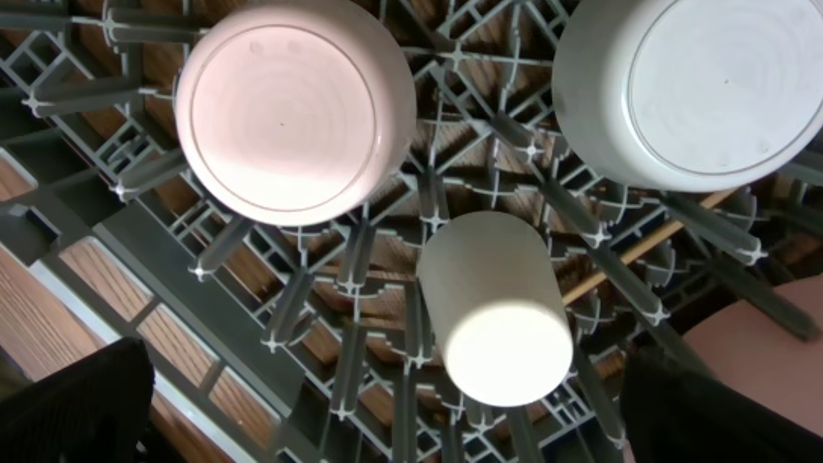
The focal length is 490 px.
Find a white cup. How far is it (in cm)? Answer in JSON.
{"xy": [486, 276], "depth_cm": 22.4}
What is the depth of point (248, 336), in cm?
31.0
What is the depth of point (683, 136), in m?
0.208
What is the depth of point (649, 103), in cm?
20.5
